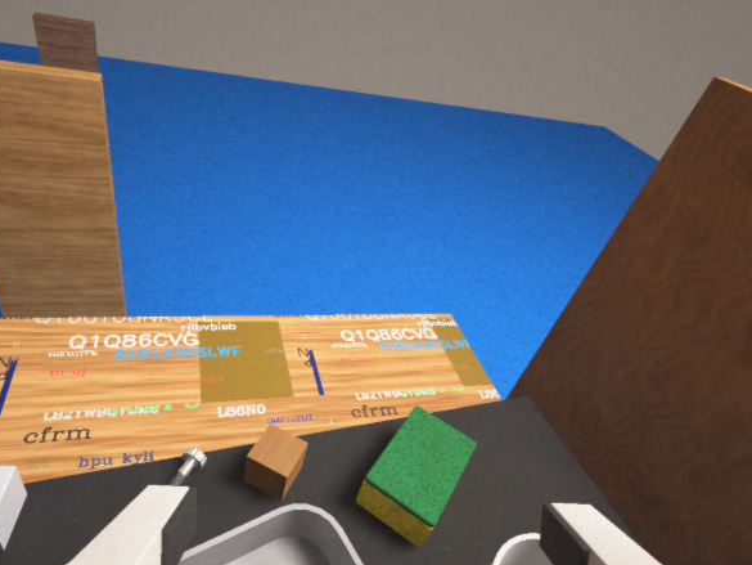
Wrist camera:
sideways offset of the block at column 275, row 461 from fingertips	left: 5.6 centimeters
sideways offset of the sponge at column 415, row 475 from fingertips	right: 5.6 centimeters
sideways offset of the bolt from fingertips	left: 12.5 centimeters
sideways offset of point column 399, row 536 from fingertips	right: 4.2 centimeters
sideways offset of point column 447, row 433 from fingertips	right: 9.0 centimeters
